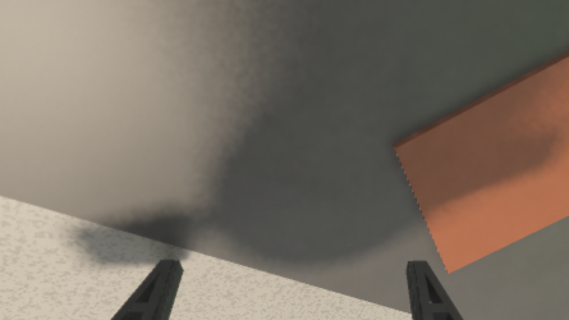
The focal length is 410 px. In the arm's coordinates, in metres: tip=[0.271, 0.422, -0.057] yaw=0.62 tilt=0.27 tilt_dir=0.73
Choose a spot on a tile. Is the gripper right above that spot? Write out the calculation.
Tile: pixel (533, 145)
Spot straight below the gripper: (287, 237)
Error right in the image ≈ 0.092 m
Error up in the image ≈ 0.025 m
Image right, in the arm's axes = (cos(yaw), sin(yaw)) = (cos(0.62), sin(0.62)) = (0.814, 0.581)
Image up, in the arm's axes = (-sin(yaw), cos(yaw)) = (-0.581, 0.814)
Move = error right × image right + error up × image up = 0.092 × (0.814, 0.581) + 0.025 × (-0.581, 0.814) = (0.060, 0.074) m
New position = tip + move = (0.271, 0.422) + (0.060, 0.074) = (0.331, 0.496) m
Distance to move = √(0.060² + 0.074²) = 0.095 m
Lined up (within 0.02 m)? 0.095 ≥ 0.02, so no
